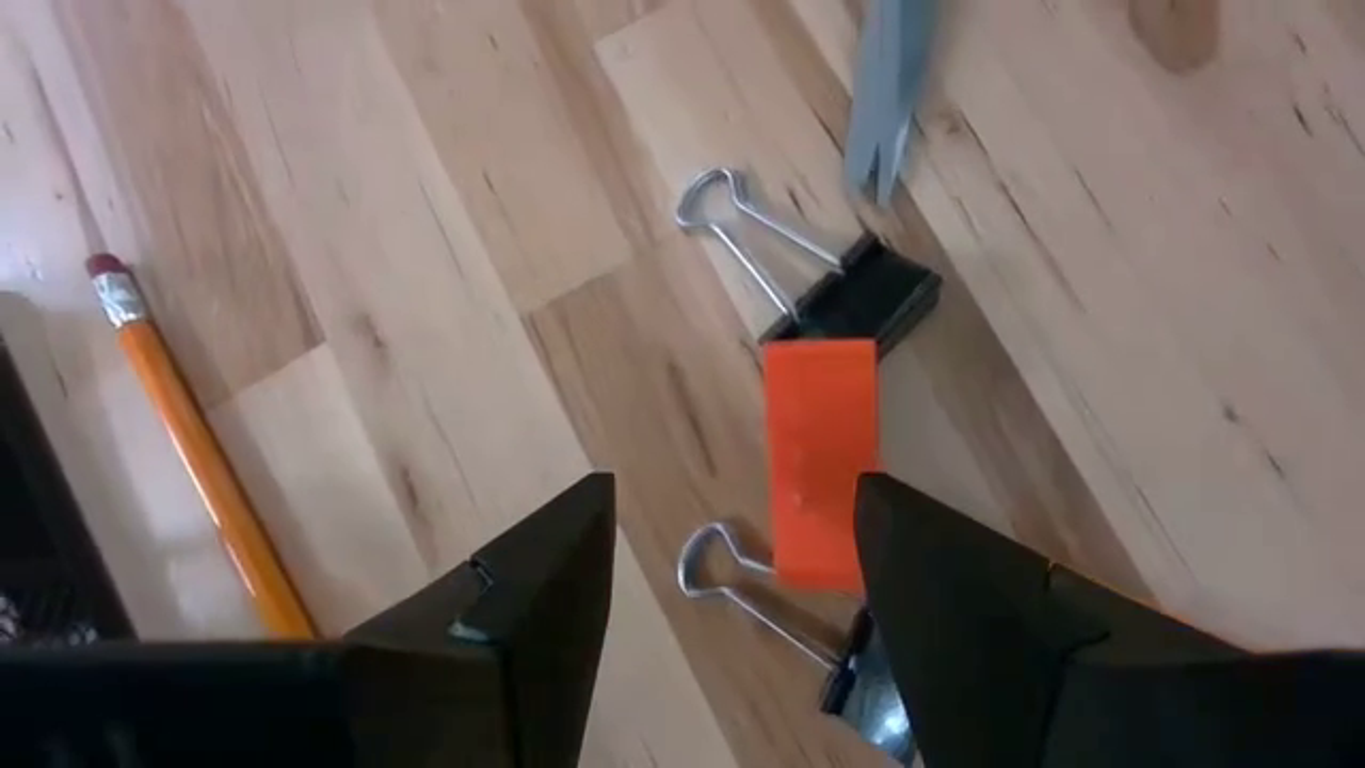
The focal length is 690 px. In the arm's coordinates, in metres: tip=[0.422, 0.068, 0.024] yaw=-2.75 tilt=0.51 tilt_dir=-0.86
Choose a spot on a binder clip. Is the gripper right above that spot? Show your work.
Binder clip: at (875, 295)
Going straight down, the gripper lands at: (760, 505)
Error right in the picture ≈ 0.023 m
Error up in the picture ≈ 0.042 m
Picture right, in the arm's axes = (cos(yaw), sin(yaw)) = (cos(-2.75), sin(-2.75)) = (-0.924, -0.382)
Picture up, in the arm's axes = (-sin(yaw), cos(yaw)) = (0.382, -0.924)
Move = error right × picture right + error up × picture up = 0.023 × (-0.924, -0.382) + 0.042 × (0.382, -0.924) = (-0.005, -0.048) m
Goal = tip + move = (0.422, 0.068) + (-0.005, -0.048) = (0.417, 0.020) m
Length of the move = √((-0.005)² + (-0.048)²) = 0.048 m
Lined up (within 0.02 m)? 0.048 ≥ 0.02, so no
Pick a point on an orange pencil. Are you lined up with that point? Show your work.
Orange pencil: at (116, 289)
Going straight down, the gripper lands at: (760, 505)
Error right in the picture ≈ -0.156 m
Error up in the picture ≈ 0.052 m
Picture right, in the arm's axes = (cos(yaw), sin(yaw)) = (cos(-2.75), sin(-2.75)) = (-0.924, -0.382)
Picture up, in the arm's axes = (-sin(yaw), cos(yaw)) = (0.382, -0.924)
Move = error right × picture right + error up × picture up = -0.156 × (-0.924, -0.382) + 0.052 × (0.382, -0.924) = (0.164, 0.012) m
Goal = tip + move = (0.422, 0.068) + (0.164, 0.012) = (0.586, 0.080) m
Length of the move = √(0.164² + 0.012²) = 0.164 m
Lined up (within 0.02 m)? 0.164 ≥ 0.02, so no
